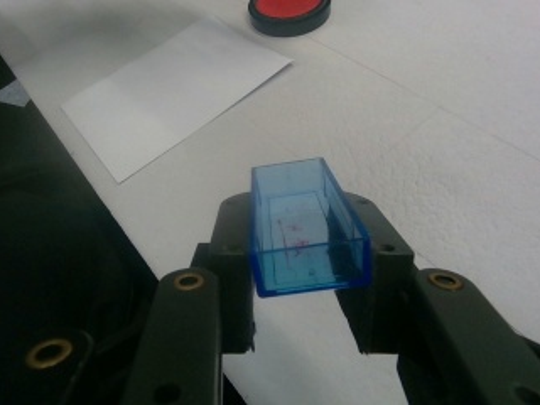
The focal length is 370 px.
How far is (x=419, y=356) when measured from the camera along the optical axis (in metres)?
0.07

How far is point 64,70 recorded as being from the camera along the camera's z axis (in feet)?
1.01

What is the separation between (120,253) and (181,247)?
0.192ft

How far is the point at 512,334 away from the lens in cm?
5.8

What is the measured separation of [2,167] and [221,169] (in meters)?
0.18

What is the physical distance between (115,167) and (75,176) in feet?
0.17

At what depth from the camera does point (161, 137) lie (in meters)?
0.25

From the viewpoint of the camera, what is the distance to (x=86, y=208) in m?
0.25

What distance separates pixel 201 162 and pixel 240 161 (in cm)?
2.5

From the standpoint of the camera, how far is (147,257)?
0.664 ft

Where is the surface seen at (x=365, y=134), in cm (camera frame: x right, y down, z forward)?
(6.0, -4.3, 23.1)

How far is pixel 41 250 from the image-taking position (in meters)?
0.23

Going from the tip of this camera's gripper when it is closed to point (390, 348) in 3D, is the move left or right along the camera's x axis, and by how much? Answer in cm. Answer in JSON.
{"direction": "right", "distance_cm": 2.0}

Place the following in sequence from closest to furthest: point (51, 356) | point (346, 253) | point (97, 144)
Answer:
point (51, 356) < point (346, 253) < point (97, 144)

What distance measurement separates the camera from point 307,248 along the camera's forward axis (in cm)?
7.8

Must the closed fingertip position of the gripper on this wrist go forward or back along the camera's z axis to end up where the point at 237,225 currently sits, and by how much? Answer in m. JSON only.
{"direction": "back", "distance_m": 0.022}

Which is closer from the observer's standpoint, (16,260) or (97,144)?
(16,260)

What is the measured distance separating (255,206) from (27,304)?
7.33 inches

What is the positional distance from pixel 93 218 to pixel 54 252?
32 mm

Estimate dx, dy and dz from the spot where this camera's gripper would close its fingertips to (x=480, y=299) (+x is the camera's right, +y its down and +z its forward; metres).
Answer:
(0.032, 0.011, -0.046)

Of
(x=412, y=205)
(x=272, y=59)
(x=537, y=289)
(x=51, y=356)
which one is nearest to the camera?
(x=51, y=356)

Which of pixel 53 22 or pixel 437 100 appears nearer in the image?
pixel 437 100

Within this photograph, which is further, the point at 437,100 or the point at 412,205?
the point at 437,100

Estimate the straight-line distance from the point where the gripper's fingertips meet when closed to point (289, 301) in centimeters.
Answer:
8.0

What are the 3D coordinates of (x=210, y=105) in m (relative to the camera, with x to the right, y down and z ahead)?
(-0.043, -0.070, 0.262)

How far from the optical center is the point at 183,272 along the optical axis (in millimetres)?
74

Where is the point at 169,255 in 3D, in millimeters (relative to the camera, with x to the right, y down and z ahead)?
(-56, 29, 202)
